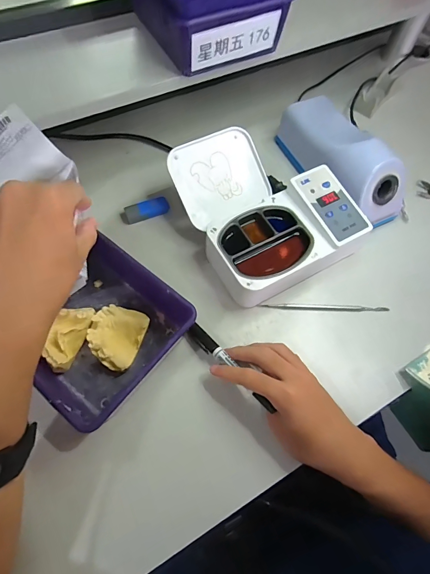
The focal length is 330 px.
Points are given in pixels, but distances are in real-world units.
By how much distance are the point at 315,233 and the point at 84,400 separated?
332 millimetres

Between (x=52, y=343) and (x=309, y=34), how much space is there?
2.594 feet

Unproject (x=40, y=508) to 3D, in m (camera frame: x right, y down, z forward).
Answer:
(-0.164, 0.209, 0.314)

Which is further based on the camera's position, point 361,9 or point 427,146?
point 427,146

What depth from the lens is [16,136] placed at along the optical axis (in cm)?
27.0

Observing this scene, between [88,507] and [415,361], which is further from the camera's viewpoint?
[415,361]

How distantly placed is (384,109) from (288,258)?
960 mm

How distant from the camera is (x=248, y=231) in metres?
0.44

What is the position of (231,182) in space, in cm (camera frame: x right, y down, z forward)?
(2.3, -14.2, 45.3)

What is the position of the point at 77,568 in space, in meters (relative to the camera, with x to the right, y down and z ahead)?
(-0.123, 0.252, 0.298)

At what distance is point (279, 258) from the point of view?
0.41 meters

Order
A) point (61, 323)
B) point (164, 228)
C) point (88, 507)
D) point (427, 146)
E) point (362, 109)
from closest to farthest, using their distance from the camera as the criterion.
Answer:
point (88, 507)
point (61, 323)
point (164, 228)
point (362, 109)
point (427, 146)

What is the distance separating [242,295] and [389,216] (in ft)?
0.84

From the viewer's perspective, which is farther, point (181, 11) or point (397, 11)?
point (397, 11)

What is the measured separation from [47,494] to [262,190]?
42.8 cm

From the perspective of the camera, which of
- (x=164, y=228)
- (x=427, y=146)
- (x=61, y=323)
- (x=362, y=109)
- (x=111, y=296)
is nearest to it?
(x=61, y=323)

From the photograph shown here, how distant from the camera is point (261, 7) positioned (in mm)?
365

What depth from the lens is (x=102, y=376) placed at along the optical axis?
0.37 metres

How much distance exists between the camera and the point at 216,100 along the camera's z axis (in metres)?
0.65

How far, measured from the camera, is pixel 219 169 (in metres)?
0.45

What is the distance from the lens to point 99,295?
1.369 ft

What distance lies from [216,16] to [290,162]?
23.8 centimetres

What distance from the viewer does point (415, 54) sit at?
2.554 feet
